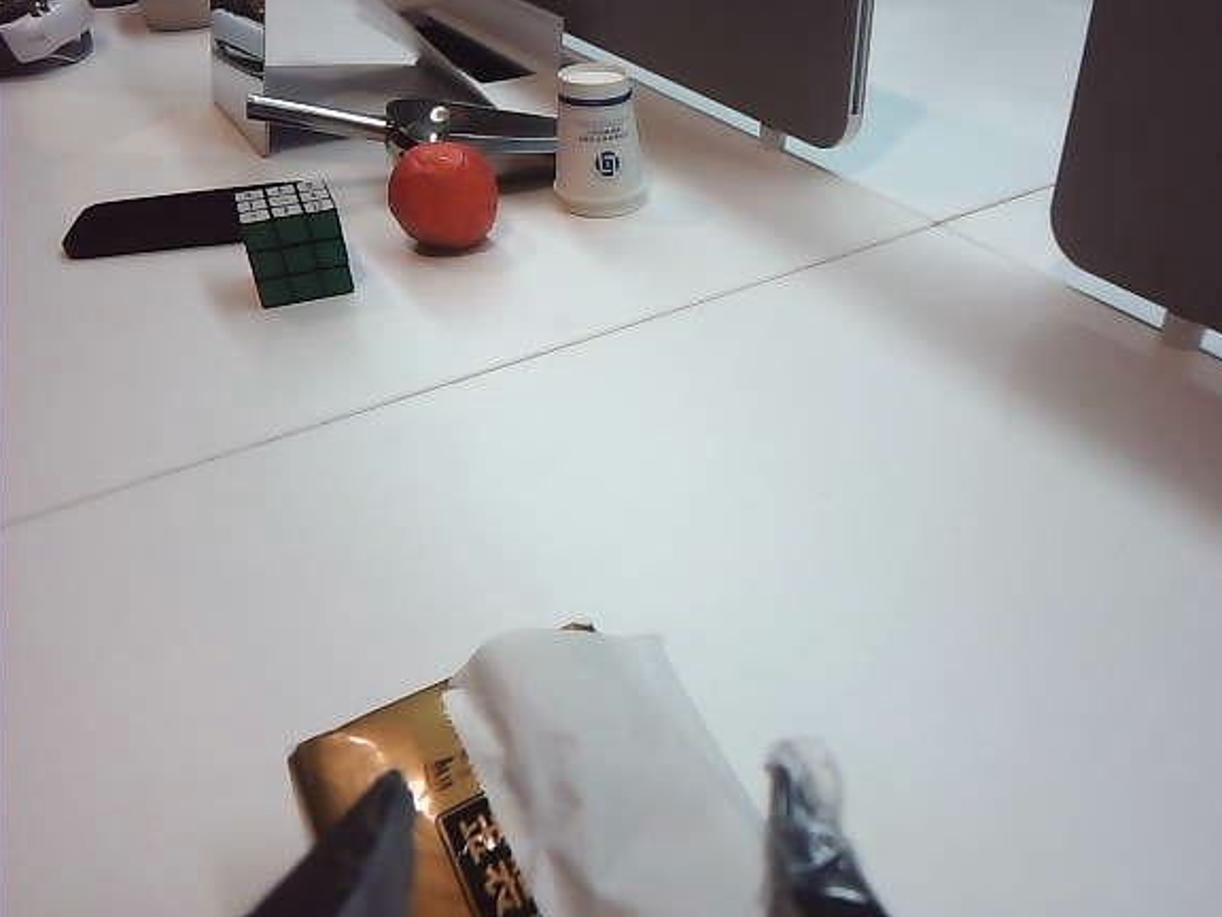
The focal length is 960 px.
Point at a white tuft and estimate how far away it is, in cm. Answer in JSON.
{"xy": [599, 760], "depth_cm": 26.2}
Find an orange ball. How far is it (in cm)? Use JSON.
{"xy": [444, 196], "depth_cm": 65.2}
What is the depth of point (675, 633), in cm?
39.3
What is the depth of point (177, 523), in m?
0.450
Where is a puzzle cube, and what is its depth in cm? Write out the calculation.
Position in the image: (300, 243)
Endpoints: (282, 184), (306, 302)
Size in the image = √((306 - 282)² + (302 - 184)²) = 120 px
Actual size ≈ 7.9 cm
Depth = focal length × actual size / size in the image = 960 × 7.9 / 120 = 63.2 cm
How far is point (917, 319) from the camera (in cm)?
60.5
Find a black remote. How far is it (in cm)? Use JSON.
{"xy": [153, 221], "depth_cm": 71.2}
